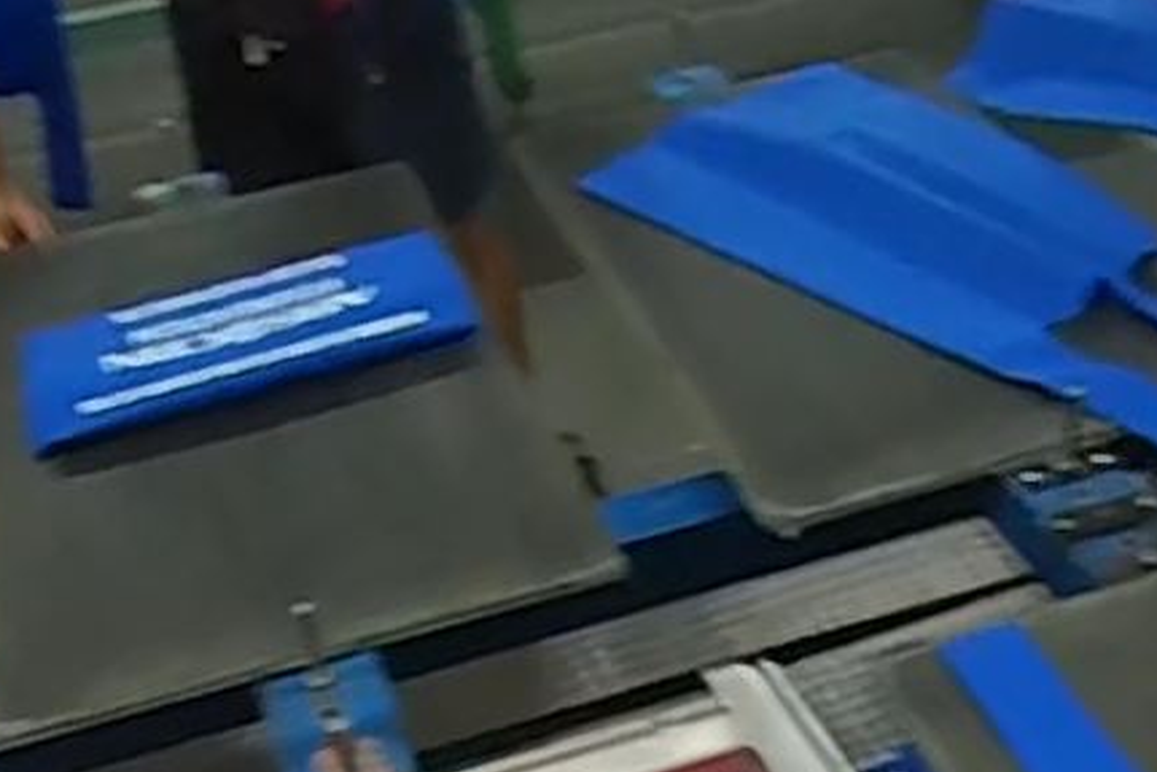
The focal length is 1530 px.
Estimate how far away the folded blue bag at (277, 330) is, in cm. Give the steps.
Edge pixels: (21, 403), (463, 278)
True size ≈ 35.3 cm
Size in the image = √((463 − 21)² + (403 − 278)²) = 459 px
Depth = focal length × true size ÷ size in the image = 1530 × 35.3 ÷ 459 = 117.7 cm
